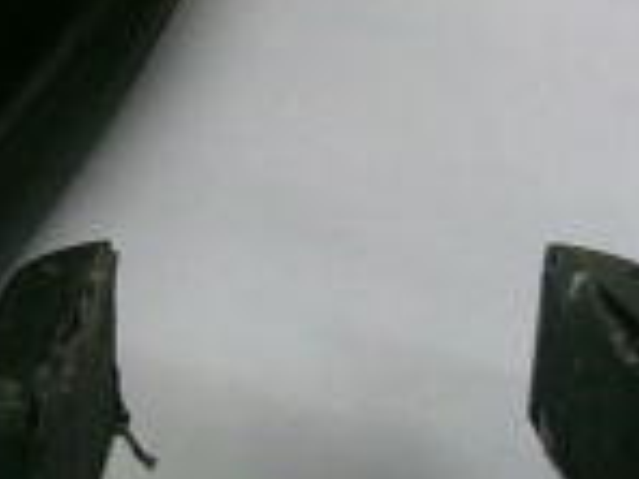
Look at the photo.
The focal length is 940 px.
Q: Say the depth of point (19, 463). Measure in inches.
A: 2.7
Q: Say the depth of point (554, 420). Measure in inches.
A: 4.1
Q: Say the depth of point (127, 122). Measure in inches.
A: 7.1
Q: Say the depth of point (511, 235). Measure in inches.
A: 6.7
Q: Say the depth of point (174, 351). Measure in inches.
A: 6.0
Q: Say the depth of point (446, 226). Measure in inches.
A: 6.7
